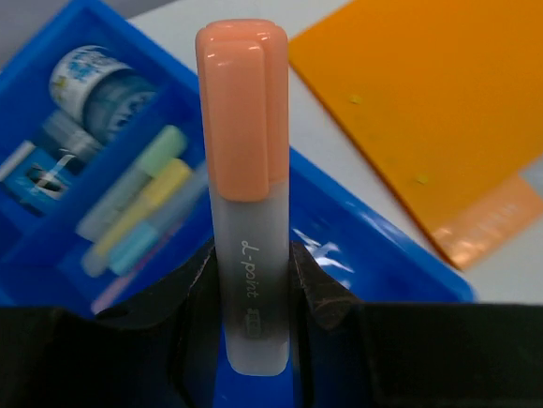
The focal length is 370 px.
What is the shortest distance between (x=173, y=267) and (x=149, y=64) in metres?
0.155

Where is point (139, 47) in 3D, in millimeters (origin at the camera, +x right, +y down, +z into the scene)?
(-92, -110, 257)

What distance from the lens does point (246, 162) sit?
0.324 ft

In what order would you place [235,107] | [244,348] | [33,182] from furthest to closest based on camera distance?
[33,182]
[244,348]
[235,107]

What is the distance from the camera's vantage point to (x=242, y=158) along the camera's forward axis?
3.87 inches

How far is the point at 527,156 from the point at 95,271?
35.5 cm

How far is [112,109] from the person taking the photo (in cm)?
27.1

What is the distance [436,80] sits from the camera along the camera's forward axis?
31.4 cm

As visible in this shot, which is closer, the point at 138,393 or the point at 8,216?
the point at 138,393

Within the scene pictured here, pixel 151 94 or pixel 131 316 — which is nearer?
pixel 131 316

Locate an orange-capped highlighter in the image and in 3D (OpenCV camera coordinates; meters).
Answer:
[244,194], at (-0.007, -0.003, 0.103)

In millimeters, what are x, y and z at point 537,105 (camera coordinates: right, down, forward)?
(219, -81, 300)

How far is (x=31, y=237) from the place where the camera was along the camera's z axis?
0.262 m

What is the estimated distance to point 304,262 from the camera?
114 millimetres

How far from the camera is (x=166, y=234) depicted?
11.41 inches

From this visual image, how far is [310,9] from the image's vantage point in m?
0.346

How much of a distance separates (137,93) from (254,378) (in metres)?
0.235

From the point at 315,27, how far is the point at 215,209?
287mm
